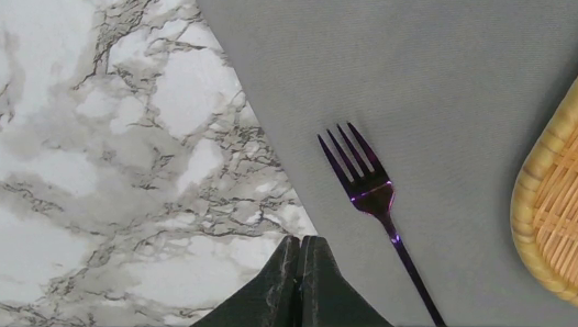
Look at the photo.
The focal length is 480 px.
(1) closest to cam between pixel [533, 42] and pixel [232, 161]?
Solution: Pixel [533, 42]
(2) I want to know how far pixel [232, 161] is from pixel [353, 68]. Round it. Don't use digits.
Solution: Nine centimetres
(3) Find the depth of pixel [336, 108]. Round it. Don't use digits.
Solution: Twenty-five centimetres
(4) What's the z-distance of pixel [268, 232] from the camera? Round it. Don't use digits.
Solution: Twenty-nine centimetres
(5) Give me the range from the camera to pixel [353, 68]. Round it. Don't use digits.
Solution: Twenty-four centimetres
(6) I want to know how far pixel [545, 249] is from the camera. Round it. Don't use digits.
Solution: Twenty-two centimetres
